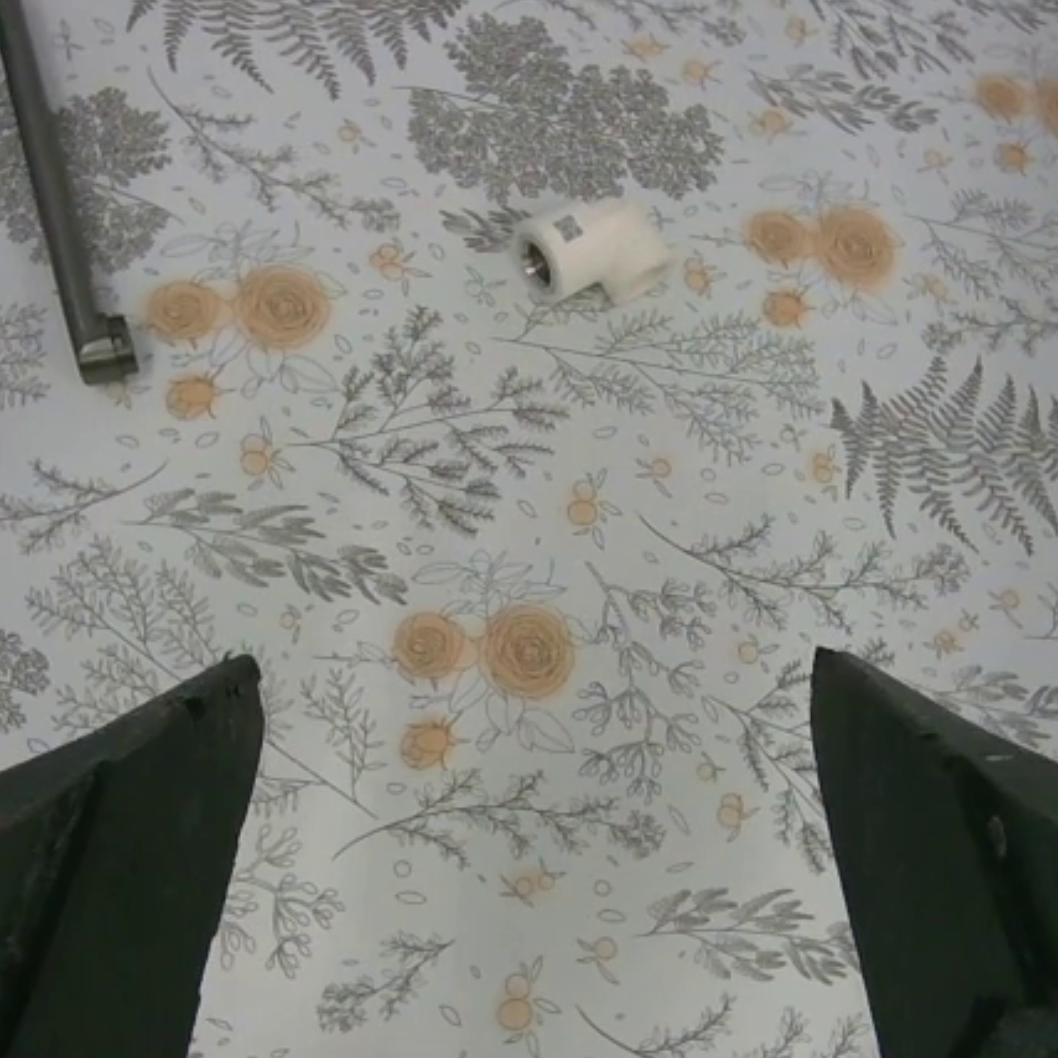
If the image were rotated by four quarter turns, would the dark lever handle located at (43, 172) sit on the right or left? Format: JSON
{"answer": "left"}
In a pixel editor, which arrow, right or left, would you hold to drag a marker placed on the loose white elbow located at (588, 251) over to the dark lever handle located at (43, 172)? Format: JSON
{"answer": "left"}
